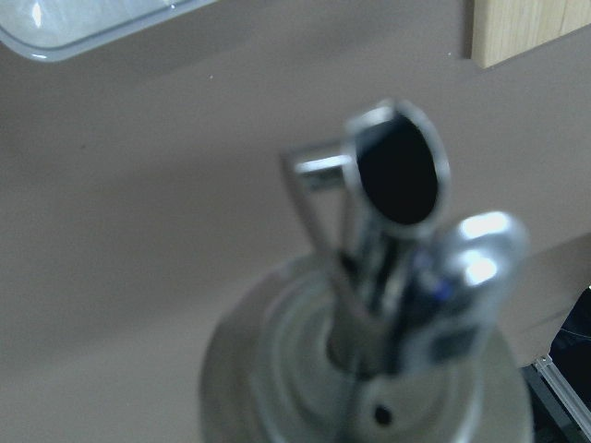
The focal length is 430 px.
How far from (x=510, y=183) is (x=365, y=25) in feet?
0.926

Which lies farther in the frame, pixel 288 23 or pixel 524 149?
pixel 524 149

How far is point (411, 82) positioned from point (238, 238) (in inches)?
7.88

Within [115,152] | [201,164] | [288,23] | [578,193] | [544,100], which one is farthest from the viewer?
[578,193]

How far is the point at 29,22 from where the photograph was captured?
0.191 m

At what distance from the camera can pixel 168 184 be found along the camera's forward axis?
327 millimetres

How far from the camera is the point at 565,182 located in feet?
1.665

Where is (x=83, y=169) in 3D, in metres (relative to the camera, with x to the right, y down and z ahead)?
(-0.147, -0.035, 0.295)

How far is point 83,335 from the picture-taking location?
0.427m

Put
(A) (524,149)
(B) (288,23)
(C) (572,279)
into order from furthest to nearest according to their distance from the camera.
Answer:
(C) (572,279) > (A) (524,149) > (B) (288,23)

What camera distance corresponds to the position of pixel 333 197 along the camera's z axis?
0.395 meters

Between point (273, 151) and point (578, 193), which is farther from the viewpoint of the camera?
point (578, 193)

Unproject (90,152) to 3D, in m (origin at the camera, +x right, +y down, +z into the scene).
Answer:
(-0.139, -0.046, 0.288)

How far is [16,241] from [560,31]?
438 mm

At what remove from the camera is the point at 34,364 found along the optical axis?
0.436 meters

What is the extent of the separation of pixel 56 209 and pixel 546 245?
2.020 feet

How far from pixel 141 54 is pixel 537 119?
1.176 ft

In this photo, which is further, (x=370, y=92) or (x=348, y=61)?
(x=370, y=92)

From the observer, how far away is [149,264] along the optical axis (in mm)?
384

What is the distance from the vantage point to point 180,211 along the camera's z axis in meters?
0.351

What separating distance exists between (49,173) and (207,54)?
13.4cm

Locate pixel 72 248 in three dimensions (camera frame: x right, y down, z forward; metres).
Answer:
(-0.180, 0.023, 0.342)

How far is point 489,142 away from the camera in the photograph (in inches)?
16.18
